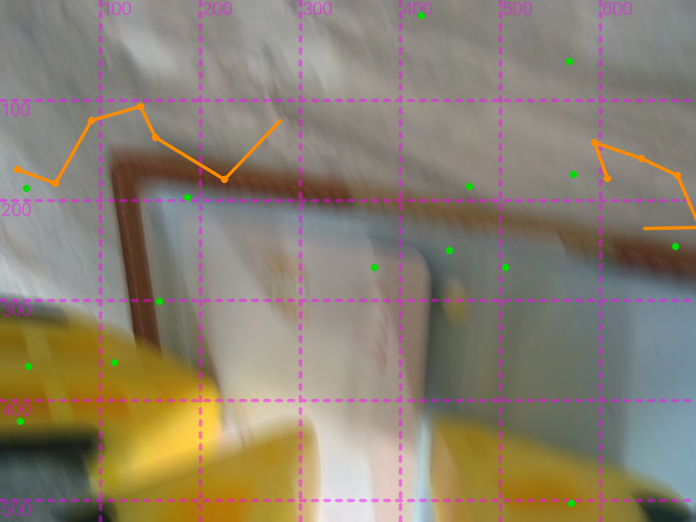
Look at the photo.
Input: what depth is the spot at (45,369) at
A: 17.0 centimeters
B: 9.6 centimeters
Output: B: 9.6 centimeters
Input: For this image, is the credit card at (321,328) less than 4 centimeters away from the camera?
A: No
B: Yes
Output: A: No
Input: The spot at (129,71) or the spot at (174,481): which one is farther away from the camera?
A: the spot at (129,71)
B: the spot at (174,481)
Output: A: the spot at (129,71)
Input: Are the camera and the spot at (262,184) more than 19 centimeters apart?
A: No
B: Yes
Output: A: No
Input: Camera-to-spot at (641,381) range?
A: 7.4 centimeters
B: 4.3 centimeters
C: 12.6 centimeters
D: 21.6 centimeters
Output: A: 7.4 centimeters
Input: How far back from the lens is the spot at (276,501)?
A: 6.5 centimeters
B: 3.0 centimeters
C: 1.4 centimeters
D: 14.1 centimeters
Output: A: 6.5 centimeters
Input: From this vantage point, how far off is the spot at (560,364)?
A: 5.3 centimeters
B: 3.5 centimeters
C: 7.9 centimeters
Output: C: 7.9 centimeters
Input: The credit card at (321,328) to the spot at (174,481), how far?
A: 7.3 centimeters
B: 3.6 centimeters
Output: B: 3.6 centimeters
